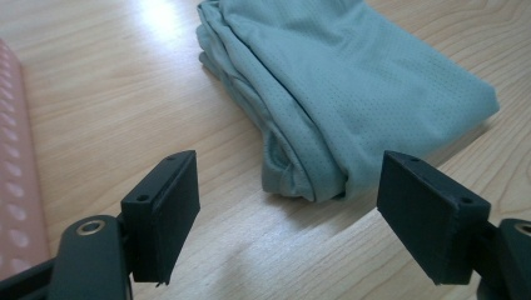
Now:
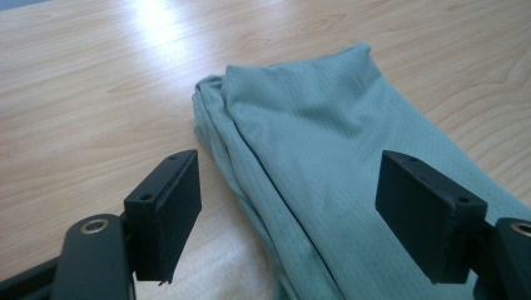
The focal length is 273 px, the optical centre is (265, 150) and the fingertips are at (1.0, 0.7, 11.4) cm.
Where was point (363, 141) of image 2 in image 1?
[344, 47]
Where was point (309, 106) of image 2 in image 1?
[295, 20]
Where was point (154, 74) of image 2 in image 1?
[163, 23]
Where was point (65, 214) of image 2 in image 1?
[94, 123]
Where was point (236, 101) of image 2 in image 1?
[231, 12]
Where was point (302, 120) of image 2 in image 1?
[289, 32]
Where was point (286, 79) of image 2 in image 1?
[275, 0]
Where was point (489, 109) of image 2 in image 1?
[465, 29]
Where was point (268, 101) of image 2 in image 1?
[259, 16]
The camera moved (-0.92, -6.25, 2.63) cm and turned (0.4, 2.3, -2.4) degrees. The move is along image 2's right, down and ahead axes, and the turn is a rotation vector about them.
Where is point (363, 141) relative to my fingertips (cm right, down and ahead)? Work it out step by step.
Same point in image 1: (344, 47)
Lens distortion: small
Without the rotation = (344, 47) rotated by (-0.4, -2.3, 2.4) degrees = (336, 53)
Shift in y = 53 - 141 = -88 px
Pixels from centre = 53 - 150 = -97 px
Depth = (focal length · move down - pixels from centre · move ahead) / shift = (273 · (-6.25) - (-97) · 2.63) / (-88) = (-1706.25 - (-255.11)) / (-88) = -1451.14 / (-88) = 16.5 cm
Right of the camera = (x - centre x) · depth / focal length = (363 - 265) · 16.5 / 273 = 5.9 cm
Down from the camera = (y - centre y) · depth / focal length = (141 - 150) · 16.5 / 273 = -0.5 cm
Offset = (right, down, depth) - fingertips = (5.9, -0.5, 16.5) - (1.0, 0.7, 11.4) = (4.9, -1.2, 5.1) cm
Between the fingers? no
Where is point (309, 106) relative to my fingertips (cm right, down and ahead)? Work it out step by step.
Same point in image 1: (295, 20)
Lens distortion: small
Without the rotation = (295, 20) rotated by (-0.4, -2.3, 2.4) degrees = (289, 24)
Shift in y = 24 - 106 = -82 px
Pixels from centre = 24 - 150 = -126 px
Depth = (focal length · move down - pixels from centre · move ahead) / shift = (273 · (-6.25) - (-126) · 2.63) / (-82) = (-1706.25 - (-331.38)) / (-82) = -1374.87 / (-82) = 16.8 cm
Right of the camera = (x - centre x) · depth / focal length = (309 - 265) · 16.8 / 273 = 2.7 cm
Down from the camera = (y - centre y) · depth / focal length = (106 - 150) · 16.8 / 273 = -2.7 cm
Offset = (right, down, depth) - fingertips = (2.7, -2.7, 16.8) - (1.0, 0.7, 11.4) = (1.7, -3.4, 5.4) cm
Between the fingers? no
